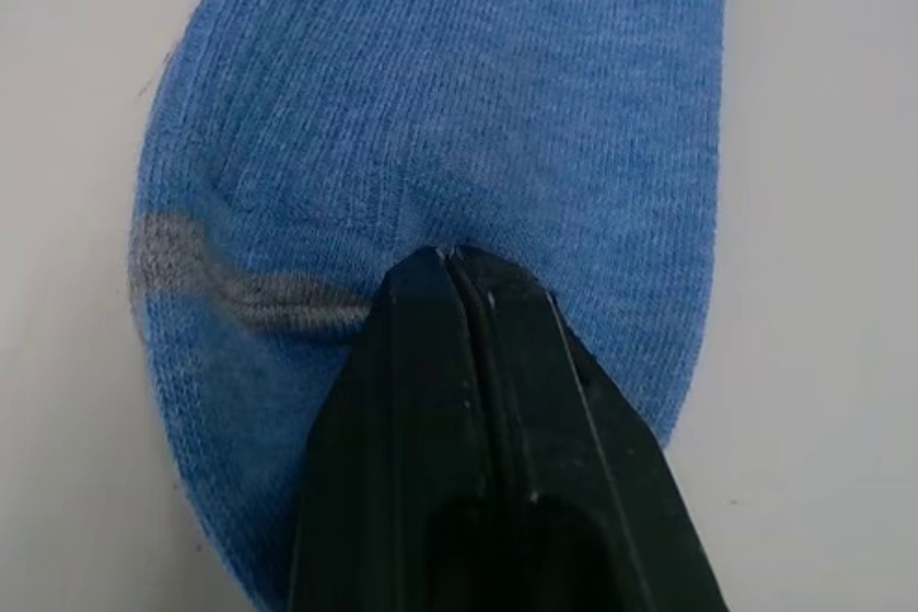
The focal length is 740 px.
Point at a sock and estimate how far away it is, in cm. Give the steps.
Pixel: (449, 43)
Opposite edges: (147, 140), (713, 216)
Span in pixels = √((713 − 147)² + (216 − 140)²) = 571 px
True span ≈ 7.6 cm
Depth = focal length × true span / span in pixels = 740 × 7.6 / 571 = 9.8 cm
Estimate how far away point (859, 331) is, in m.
0.099
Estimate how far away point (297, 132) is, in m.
0.098
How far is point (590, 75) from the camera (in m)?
0.108
